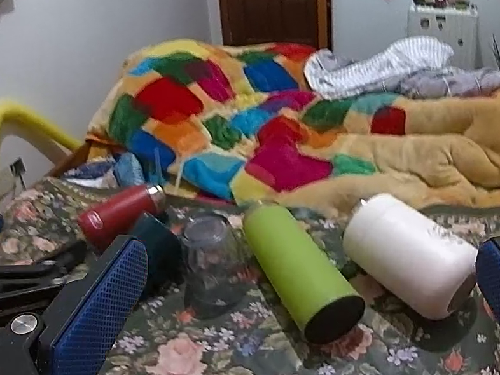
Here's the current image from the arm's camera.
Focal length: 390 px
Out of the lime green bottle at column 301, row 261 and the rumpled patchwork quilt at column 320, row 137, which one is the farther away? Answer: rumpled patchwork quilt
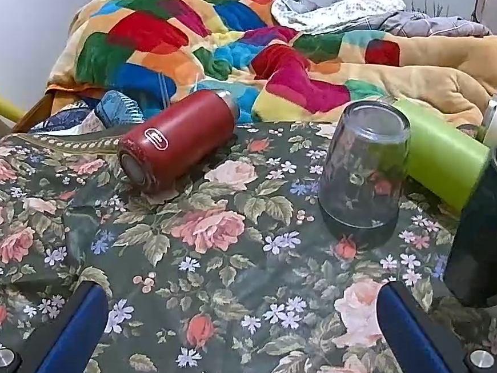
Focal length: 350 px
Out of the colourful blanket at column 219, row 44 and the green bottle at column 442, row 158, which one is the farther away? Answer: colourful blanket
